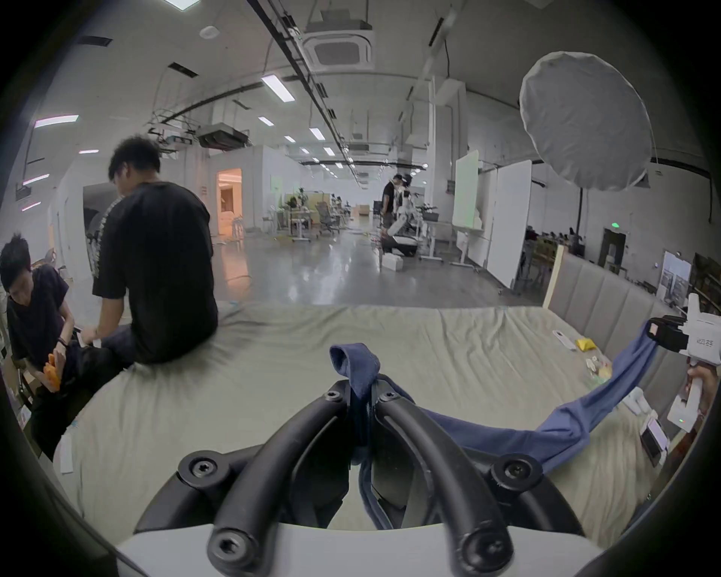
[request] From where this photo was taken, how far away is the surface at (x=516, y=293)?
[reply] Its depth is about 2.52m.
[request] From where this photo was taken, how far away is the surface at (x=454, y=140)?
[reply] Its depth is about 4.64m.
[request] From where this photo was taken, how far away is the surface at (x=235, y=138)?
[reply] Its depth is about 4.78m.
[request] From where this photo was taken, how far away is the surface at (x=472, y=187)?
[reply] Its depth is about 3.24m.
